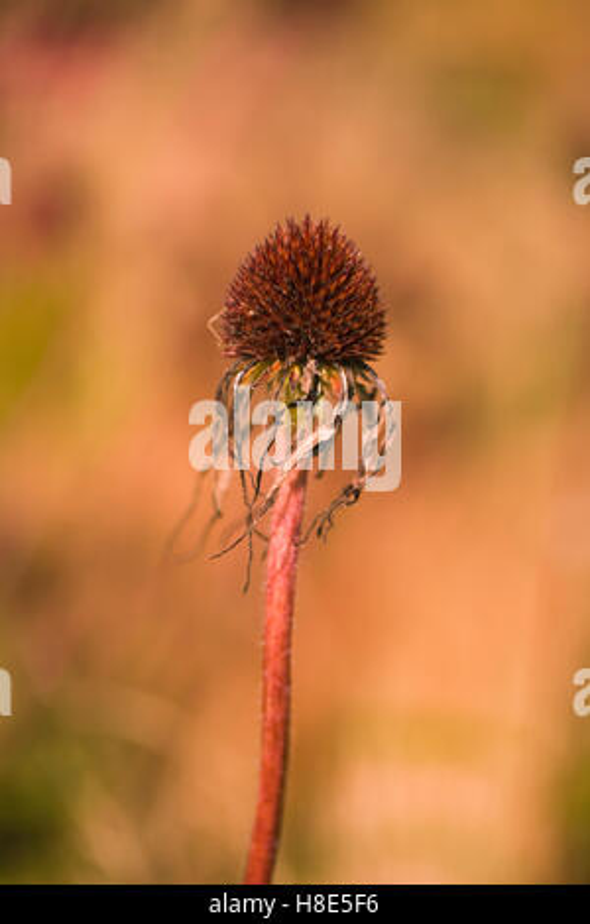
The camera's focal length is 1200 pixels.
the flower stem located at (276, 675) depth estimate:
22.5 cm
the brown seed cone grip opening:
3.0 cm
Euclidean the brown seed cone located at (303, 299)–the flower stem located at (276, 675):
7.3 cm
